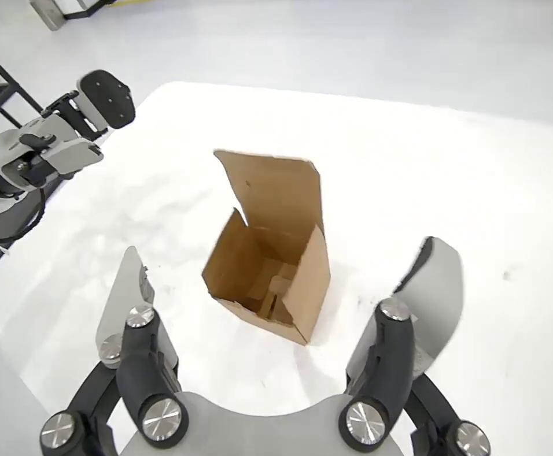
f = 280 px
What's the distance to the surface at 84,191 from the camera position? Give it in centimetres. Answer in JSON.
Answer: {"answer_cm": 49.9}
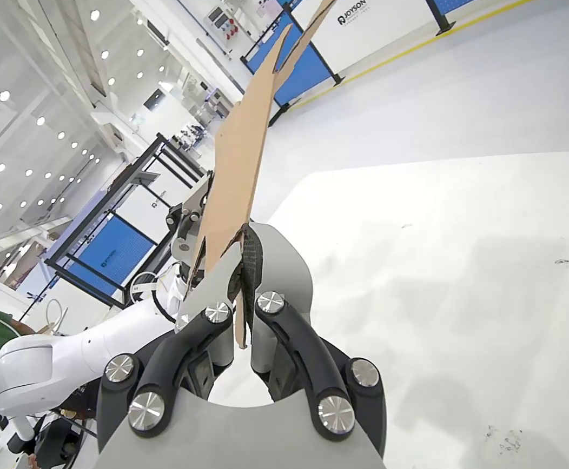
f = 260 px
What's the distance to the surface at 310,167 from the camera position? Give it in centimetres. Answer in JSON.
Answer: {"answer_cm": 237.6}
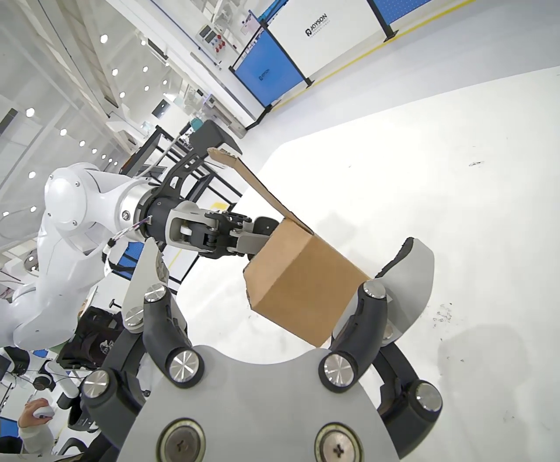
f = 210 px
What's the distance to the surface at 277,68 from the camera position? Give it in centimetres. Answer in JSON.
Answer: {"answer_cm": 324.1}
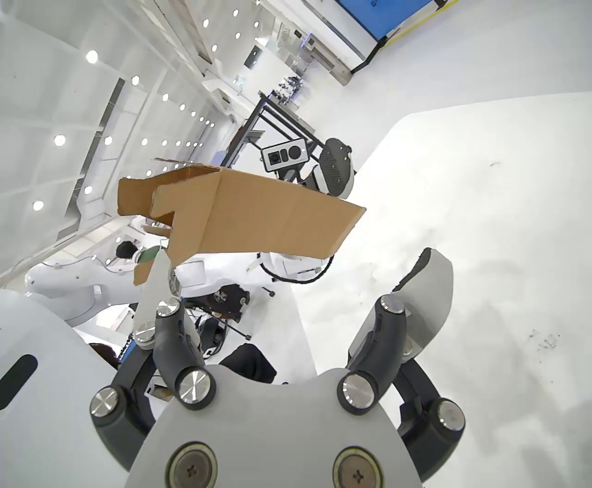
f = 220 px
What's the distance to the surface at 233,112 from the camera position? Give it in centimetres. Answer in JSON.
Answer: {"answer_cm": 529.2}
